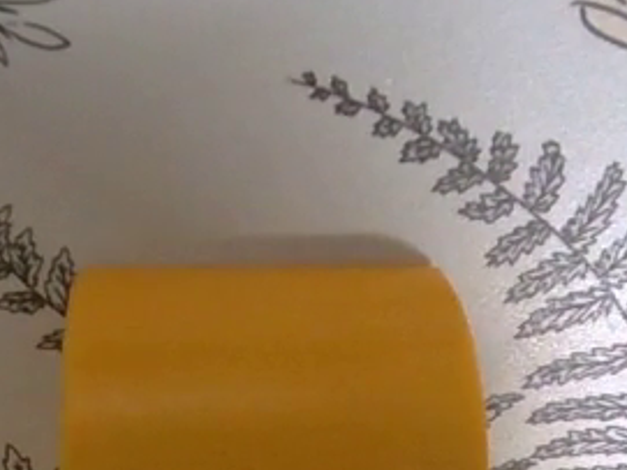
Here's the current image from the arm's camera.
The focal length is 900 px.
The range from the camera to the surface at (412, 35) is 7.3 centimetres.
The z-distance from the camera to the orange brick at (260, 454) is 6.4 centimetres.
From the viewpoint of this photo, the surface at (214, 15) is 7.0 centimetres away.
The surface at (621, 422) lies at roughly 8.9 centimetres from the camera.
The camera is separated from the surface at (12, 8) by 6.7 centimetres.
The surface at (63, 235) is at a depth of 7.4 centimetres.
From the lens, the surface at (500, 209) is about 7.9 centimetres away.
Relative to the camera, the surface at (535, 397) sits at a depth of 8.6 centimetres.
